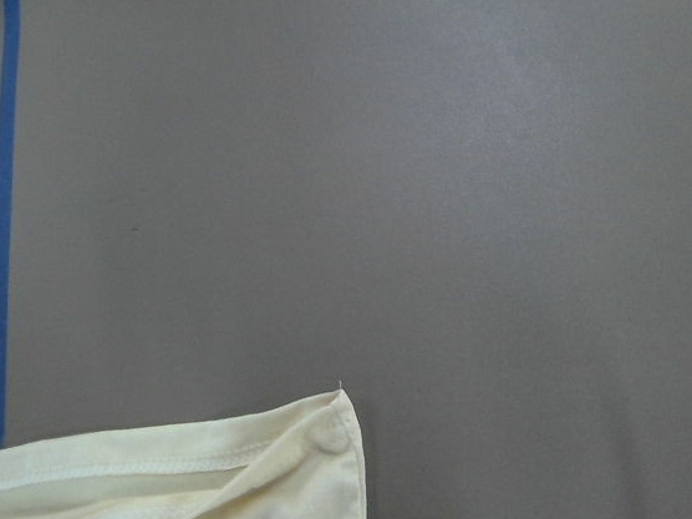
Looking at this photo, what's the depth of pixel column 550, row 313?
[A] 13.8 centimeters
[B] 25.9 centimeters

[B]

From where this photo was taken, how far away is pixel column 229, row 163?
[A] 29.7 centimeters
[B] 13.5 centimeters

[A]

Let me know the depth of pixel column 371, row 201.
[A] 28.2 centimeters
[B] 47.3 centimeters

[A]

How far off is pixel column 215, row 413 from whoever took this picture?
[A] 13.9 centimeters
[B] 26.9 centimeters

[B]

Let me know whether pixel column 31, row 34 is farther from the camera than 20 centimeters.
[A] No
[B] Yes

[B]

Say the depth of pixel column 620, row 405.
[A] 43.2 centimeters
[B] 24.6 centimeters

[B]

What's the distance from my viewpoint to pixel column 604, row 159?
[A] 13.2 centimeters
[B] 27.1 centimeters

[B]

